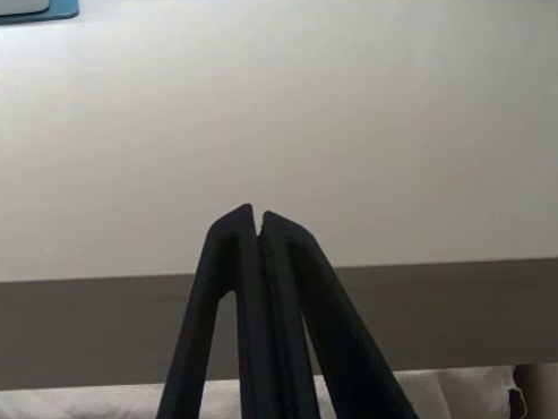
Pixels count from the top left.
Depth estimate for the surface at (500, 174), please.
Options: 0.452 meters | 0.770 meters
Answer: 0.452 meters
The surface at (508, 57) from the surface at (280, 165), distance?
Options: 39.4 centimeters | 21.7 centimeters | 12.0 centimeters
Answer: 21.7 centimeters
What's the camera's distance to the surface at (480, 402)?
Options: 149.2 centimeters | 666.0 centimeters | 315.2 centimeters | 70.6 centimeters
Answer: 70.6 centimeters
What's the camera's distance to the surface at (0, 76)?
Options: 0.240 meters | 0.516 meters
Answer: 0.516 meters
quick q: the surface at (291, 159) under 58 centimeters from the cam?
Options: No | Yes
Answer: Yes
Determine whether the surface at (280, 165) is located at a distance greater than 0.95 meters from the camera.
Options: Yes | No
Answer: No
